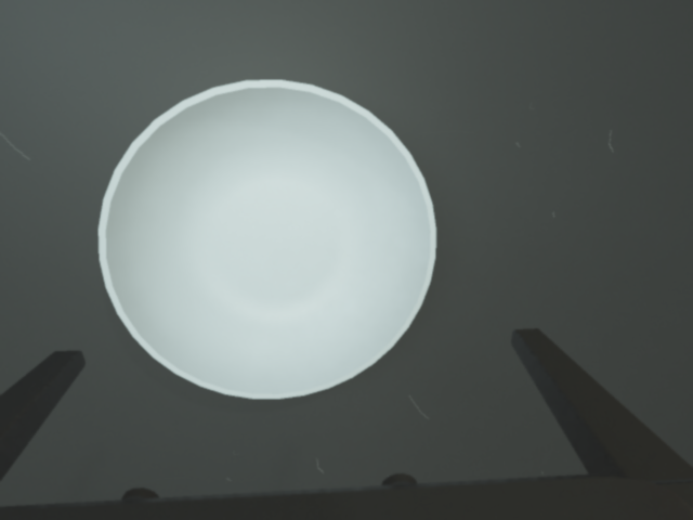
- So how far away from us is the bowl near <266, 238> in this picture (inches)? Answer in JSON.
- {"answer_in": 10}
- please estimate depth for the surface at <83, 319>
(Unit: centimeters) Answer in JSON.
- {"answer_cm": 25}
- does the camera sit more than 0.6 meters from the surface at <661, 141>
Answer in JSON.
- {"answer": false}
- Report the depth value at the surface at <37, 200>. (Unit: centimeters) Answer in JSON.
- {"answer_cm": 23}
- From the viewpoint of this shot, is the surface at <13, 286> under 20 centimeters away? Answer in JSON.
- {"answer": false}
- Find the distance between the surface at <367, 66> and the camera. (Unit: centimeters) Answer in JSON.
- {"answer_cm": 23}
